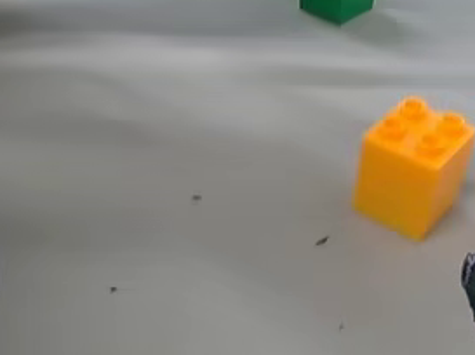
Q: The yellow-orange cube at [414, 155] width?
A: 0.040 meters
Q: Could you estimate how far the yellow-orange cube at [414, 155] is from the camera?
A: 0.238 meters
